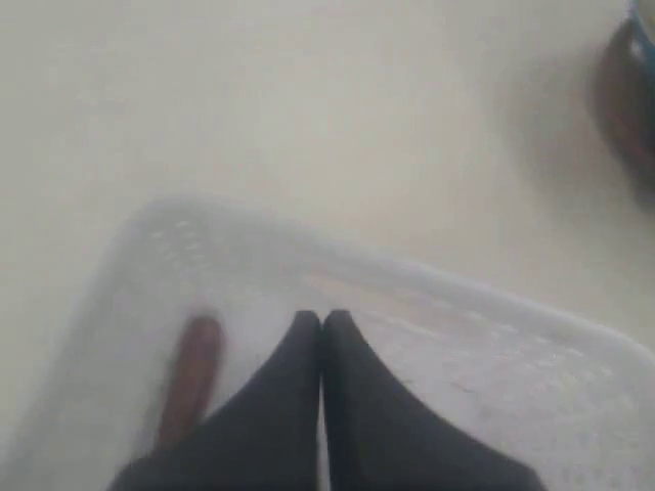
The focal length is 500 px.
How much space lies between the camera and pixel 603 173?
268 mm

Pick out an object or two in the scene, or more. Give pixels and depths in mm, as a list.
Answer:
- spoon handle [189,373]: 197 mm

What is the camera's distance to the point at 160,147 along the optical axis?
0.25 metres

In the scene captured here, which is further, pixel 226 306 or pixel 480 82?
pixel 480 82

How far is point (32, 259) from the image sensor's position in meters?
0.22

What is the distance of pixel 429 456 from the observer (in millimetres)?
57

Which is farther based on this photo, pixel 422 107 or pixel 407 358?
pixel 422 107

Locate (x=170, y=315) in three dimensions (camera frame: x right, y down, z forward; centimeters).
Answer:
(-6.7, 4.0, 21.7)

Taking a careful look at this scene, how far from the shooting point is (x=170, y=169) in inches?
9.71

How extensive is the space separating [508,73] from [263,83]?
14.0 cm

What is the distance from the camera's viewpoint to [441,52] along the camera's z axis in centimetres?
29.4

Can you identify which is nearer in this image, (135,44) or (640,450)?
(640,450)

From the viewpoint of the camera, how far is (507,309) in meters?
0.23

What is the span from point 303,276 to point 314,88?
0.356 ft

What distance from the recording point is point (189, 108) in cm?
26.2

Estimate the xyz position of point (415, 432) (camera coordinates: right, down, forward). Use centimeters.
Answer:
(1.1, 2.7, 6.5)

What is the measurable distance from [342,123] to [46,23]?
17.1cm

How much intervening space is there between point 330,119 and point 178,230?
0.320ft
